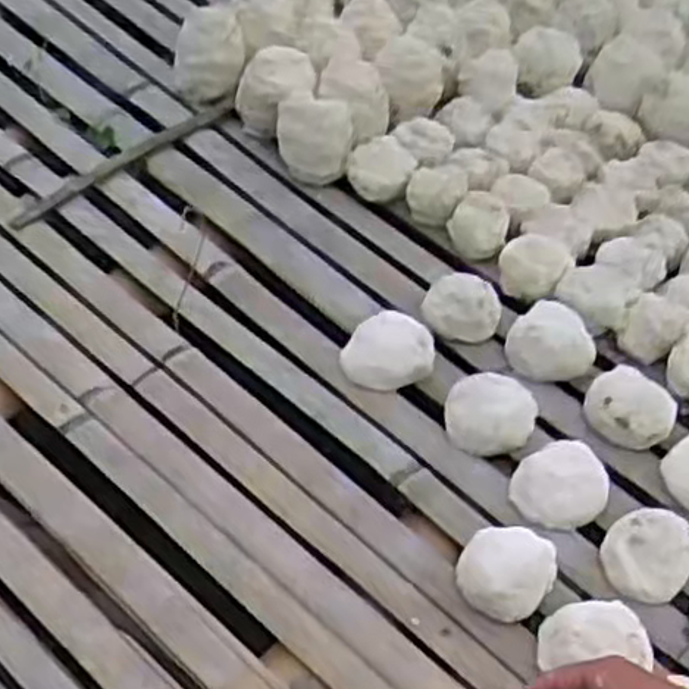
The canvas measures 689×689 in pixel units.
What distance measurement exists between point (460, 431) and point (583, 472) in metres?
0.115

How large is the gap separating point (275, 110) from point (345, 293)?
23.6cm

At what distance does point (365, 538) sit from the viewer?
2.807 ft

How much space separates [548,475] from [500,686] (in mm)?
187

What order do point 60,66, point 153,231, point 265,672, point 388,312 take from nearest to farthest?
1. point 265,672
2. point 388,312
3. point 153,231
4. point 60,66

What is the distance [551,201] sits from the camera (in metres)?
1.112

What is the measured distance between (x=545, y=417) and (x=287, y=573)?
293mm

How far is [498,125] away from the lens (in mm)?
1202

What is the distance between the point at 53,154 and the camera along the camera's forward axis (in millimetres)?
1177

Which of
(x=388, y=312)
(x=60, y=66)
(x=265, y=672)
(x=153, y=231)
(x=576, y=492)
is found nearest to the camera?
(x=265, y=672)

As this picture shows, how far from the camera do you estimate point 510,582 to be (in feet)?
2.602

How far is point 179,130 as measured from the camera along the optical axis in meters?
1.173

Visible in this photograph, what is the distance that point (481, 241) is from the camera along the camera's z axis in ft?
3.572

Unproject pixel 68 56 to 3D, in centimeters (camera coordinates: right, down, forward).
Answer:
(-32.5, -33.5, 125.7)

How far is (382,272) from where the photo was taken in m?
1.059

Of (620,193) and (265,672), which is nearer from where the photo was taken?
(265,672)

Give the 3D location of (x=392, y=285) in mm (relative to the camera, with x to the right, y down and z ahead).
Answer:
(48, -57, 1053)

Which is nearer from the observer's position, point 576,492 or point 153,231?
point 576,492

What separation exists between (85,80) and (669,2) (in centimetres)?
71.2

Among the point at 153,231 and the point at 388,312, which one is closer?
the point at 388,312

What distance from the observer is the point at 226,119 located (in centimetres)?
120.1

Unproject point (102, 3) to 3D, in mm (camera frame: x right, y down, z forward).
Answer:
(-303, -420, 1340)

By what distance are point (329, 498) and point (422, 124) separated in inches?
19.08
